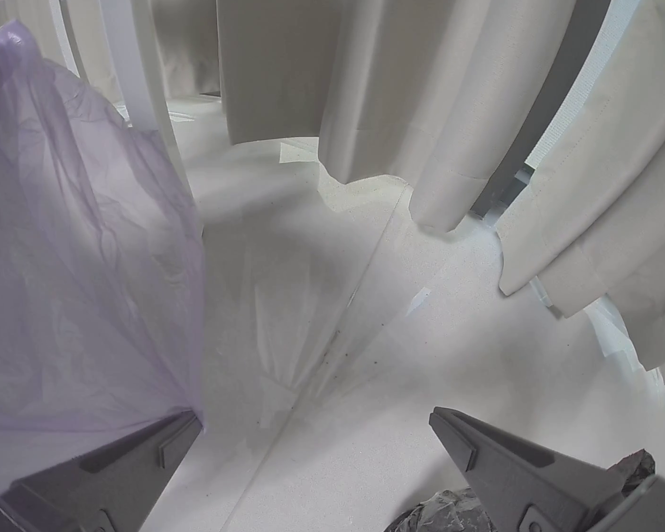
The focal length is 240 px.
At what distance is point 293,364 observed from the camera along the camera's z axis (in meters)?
0.210

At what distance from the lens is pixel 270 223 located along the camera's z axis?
30.6 centimetres

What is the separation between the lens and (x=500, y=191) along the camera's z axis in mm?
346

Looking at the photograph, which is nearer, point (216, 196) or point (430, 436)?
point (430, 436)

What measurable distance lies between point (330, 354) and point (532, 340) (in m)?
0.269

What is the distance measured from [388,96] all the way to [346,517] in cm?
40.3

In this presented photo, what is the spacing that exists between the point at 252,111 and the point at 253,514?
0.468 meters

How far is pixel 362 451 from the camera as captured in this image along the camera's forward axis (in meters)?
0.172

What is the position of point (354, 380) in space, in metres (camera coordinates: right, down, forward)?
(0.021, 0.104, 0.209)

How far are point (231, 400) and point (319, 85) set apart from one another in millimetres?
407

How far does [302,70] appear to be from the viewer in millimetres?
294

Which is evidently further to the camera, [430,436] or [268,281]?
[268,281]

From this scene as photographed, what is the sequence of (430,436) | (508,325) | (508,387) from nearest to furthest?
1. (430,436)
2. (508,387)
3. (508,325)

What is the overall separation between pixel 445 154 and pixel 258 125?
0.272 m

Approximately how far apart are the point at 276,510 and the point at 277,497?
0.011m

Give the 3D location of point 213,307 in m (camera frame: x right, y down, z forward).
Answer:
(-0.120, 0.040, 0.229)

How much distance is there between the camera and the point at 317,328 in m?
0.234

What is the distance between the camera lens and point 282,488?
14.5 cm

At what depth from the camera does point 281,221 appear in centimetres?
31.0

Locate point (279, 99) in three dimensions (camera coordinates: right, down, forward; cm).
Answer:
(-7.3, -24.5, 32.1)

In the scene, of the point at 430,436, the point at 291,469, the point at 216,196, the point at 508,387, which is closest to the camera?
the point at 291,469

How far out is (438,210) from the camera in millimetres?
276
